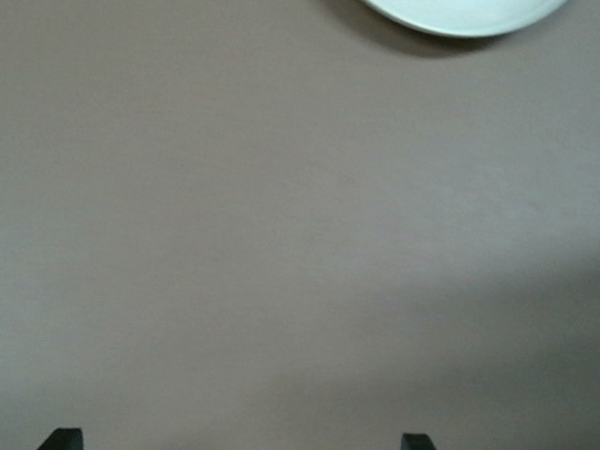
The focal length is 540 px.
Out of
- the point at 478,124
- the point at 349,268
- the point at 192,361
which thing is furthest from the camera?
the point at 478,124

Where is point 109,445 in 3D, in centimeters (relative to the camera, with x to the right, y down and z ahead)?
(-11.1, 12.8, 30.1)

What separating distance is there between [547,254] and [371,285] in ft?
0.395

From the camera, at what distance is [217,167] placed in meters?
0.334

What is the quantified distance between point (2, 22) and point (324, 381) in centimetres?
29.6

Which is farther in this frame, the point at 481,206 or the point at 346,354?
the point at 481,206

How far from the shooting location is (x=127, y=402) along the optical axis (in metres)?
0.306

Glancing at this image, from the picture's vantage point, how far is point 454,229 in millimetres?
350

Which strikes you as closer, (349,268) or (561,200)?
(349,268)

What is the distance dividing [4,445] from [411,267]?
0.264 meters

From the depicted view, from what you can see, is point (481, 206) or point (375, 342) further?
point (481, 206)

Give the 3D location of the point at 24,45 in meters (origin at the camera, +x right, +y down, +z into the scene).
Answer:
(-0.169, -0.110, 0.328)

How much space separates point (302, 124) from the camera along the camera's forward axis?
346 millimetres

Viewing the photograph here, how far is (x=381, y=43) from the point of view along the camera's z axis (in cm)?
36.1

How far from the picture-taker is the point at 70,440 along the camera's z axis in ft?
0.443

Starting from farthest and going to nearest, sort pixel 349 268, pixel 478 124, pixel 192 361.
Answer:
pixel 478 124 > pixel 349 268 > pixel 192 361

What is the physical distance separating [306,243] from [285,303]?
3.9 centimetres

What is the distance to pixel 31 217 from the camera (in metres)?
0.314

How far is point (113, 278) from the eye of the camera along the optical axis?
12.41 inches

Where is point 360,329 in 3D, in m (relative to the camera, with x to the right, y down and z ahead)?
(0.037, 0.065, 0.332)

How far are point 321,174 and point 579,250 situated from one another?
0.179 meters

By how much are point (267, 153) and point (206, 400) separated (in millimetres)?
155

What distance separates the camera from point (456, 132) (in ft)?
1.181
